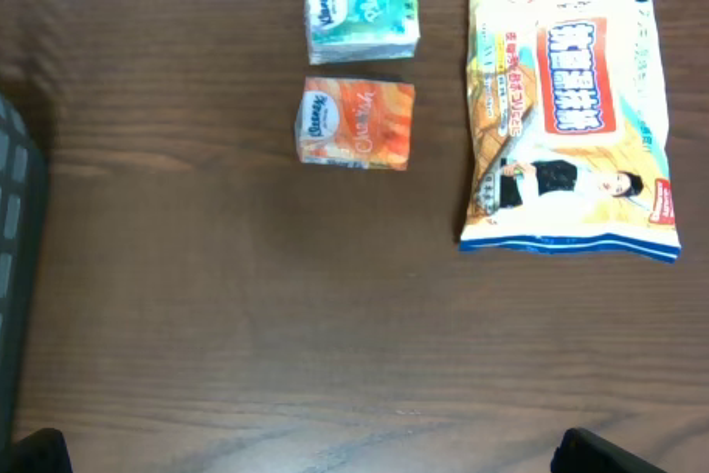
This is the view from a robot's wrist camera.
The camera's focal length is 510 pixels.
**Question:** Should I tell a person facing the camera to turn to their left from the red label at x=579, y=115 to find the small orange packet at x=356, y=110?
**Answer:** no

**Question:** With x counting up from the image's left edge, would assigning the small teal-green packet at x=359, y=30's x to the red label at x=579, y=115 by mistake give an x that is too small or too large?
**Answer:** too small

